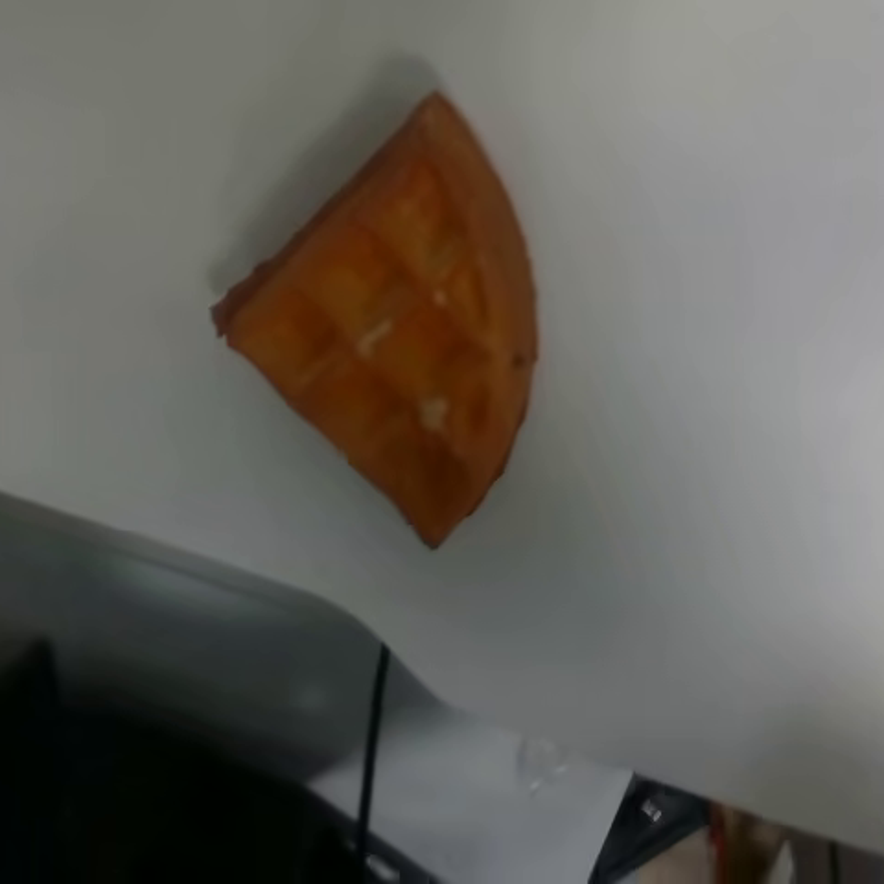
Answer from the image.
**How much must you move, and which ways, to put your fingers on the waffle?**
left by 0.7 in / up by 0.1 in / forward by 6.0 in

